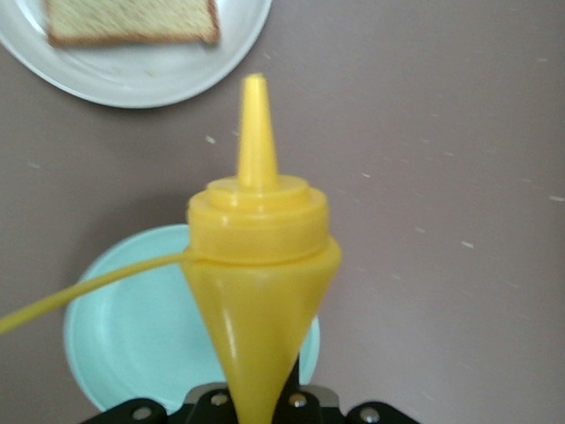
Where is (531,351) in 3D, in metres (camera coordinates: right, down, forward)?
(0.239, 0.134, 0.406)

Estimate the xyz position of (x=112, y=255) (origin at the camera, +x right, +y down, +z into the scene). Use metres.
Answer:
(-0.128, 0.033, 0.335)

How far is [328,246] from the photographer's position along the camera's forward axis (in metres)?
0.12

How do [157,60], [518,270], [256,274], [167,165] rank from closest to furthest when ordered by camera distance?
[256,274] → [157,60] → [167,165] → [518,270]

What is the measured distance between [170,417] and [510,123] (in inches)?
13.57

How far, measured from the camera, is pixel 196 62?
1.040 ft

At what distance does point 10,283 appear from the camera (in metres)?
0.36

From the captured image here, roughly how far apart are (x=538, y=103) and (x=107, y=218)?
36.2 cm

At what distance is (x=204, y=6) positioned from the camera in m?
0.30

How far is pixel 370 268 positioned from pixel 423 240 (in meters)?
0.05

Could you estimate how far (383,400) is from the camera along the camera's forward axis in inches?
16.11

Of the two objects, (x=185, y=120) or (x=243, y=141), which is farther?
(x=185, y=120)

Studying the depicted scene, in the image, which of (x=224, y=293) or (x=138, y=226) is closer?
(x=224, y=293)

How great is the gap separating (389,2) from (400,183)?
140mm

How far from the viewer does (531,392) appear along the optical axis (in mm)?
418

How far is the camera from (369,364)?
0.40m

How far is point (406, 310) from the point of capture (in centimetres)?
38.8

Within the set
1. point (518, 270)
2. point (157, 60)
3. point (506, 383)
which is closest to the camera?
point (157, 60)

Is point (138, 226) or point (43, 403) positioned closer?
point (138, 226)

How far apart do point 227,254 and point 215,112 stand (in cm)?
25.0

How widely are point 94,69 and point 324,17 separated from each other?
172 millimetres

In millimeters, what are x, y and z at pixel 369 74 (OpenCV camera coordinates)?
(68, -107, 336)

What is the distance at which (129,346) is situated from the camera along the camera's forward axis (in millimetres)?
372
